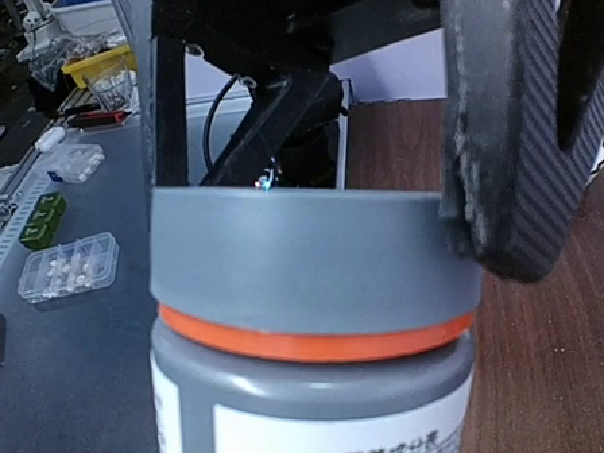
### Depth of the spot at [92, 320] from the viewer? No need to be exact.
Approximately 17 in.

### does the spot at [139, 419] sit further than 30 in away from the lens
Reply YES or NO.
NO

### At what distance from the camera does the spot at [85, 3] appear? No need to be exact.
Its depth is about 29 in.

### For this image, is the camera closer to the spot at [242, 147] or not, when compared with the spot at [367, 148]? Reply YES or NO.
YES

